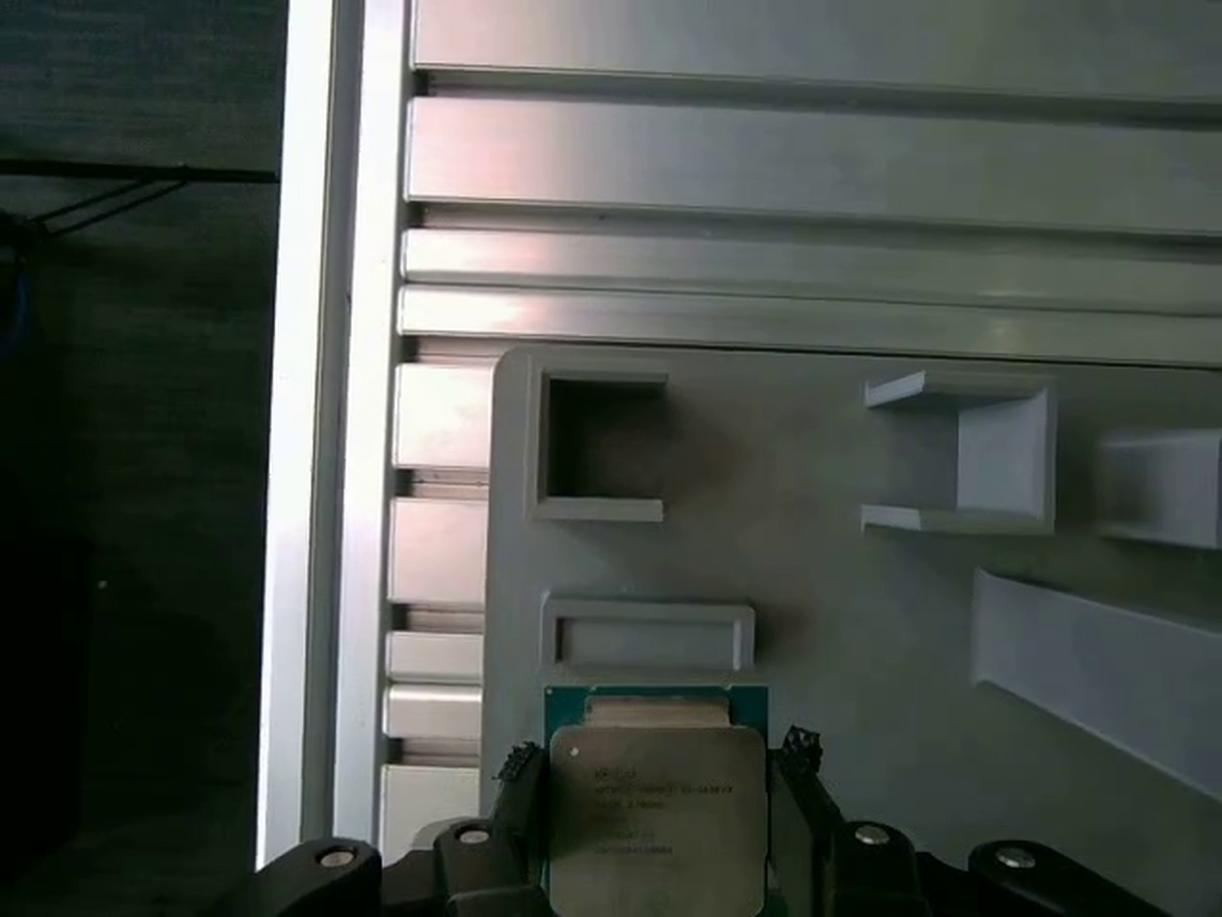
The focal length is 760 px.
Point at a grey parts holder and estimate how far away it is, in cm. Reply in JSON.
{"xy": [995, 447], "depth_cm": 19.9}
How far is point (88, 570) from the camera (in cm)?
106.2
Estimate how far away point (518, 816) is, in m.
0.129
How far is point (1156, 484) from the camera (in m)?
0.199
